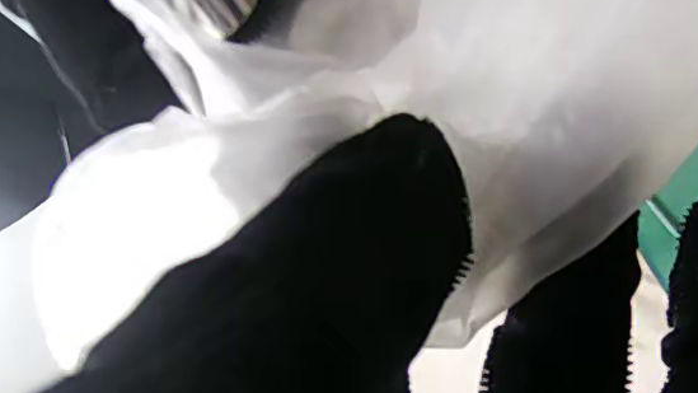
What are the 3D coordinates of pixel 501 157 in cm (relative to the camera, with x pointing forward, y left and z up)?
(12.0, -2.7, 0.7)

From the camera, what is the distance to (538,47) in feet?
0.387

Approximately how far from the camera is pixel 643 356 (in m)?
0.631

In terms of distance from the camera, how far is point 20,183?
3266 mm

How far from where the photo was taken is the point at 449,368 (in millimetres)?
752

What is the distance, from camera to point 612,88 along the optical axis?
0.115 m

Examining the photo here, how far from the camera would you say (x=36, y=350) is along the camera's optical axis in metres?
1.067

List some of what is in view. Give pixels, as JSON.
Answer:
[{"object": "film", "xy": [556, 51]}]

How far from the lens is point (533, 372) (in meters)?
0.117

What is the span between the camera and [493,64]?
0.395ft
